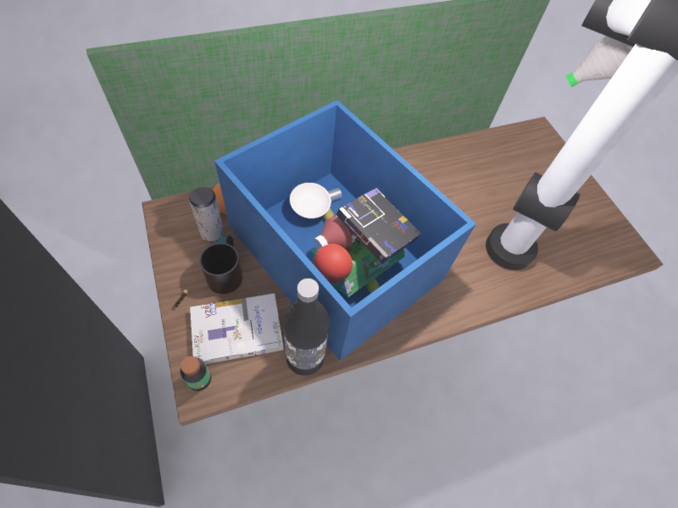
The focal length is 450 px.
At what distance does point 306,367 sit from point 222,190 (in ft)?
1.28

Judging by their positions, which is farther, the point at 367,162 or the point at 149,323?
the point at 149,323

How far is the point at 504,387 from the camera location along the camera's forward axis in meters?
1.84

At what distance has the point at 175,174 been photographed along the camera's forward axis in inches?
50.47

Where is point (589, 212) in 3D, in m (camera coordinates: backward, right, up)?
(-1.148, 0.634, 0.106)

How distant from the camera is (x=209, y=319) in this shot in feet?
2.96

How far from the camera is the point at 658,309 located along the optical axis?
2085mm

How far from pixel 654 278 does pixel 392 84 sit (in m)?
1.73

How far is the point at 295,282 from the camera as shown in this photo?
853 mm

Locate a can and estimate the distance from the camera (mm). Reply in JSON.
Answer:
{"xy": [207, 213], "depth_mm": 926}

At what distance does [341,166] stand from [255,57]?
1.060ft

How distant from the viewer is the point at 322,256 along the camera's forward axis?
819mm

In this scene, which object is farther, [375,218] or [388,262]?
[388,262]

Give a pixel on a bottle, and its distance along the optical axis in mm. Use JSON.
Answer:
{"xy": [306, 330], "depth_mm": 705}

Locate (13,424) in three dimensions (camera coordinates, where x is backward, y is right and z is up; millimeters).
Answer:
(-760, -546, -286)

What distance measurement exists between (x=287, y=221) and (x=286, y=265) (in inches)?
9.50

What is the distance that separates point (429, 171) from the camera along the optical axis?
1.18 m

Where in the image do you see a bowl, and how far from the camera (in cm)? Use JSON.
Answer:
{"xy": [310, 200], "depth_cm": 105.7}

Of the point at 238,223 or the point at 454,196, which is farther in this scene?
the point at 454,196

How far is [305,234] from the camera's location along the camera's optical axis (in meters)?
1.04
